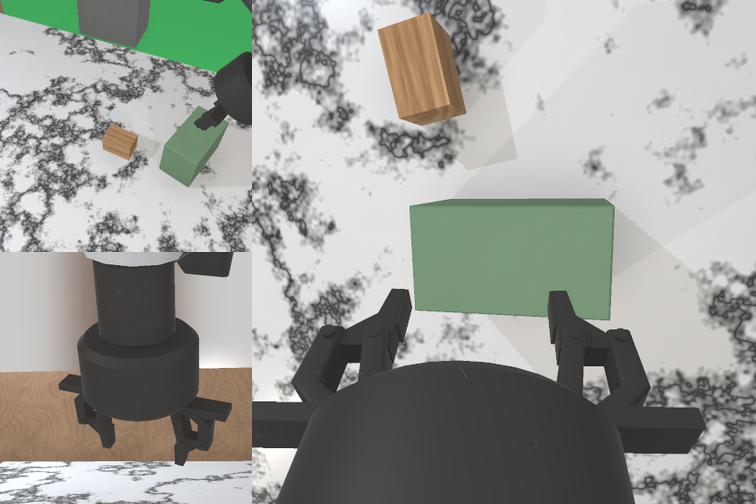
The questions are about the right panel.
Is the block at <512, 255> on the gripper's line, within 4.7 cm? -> yes
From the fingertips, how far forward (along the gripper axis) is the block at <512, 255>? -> about 45 mm
